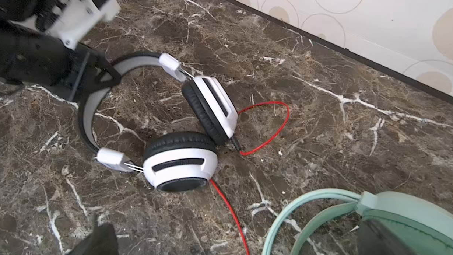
Which direction, left or right in the image, do you nudge the mint-green headset seen at <421, 226> to move it farther from the white headset seen at <178, 164>? -> Right
Ranking the objects by how close they appear to the image's bottom edge, closest first, does the mint-green headset seen at <421, 226> rank above the white headset seen at <178, 164>? -> Yes
If the photo were mistakenly rotated 180 degrees and then flipped top-to-bottom, which side of centre would the mint-green headset seen at <421, 226> be on, right or left? -> Left
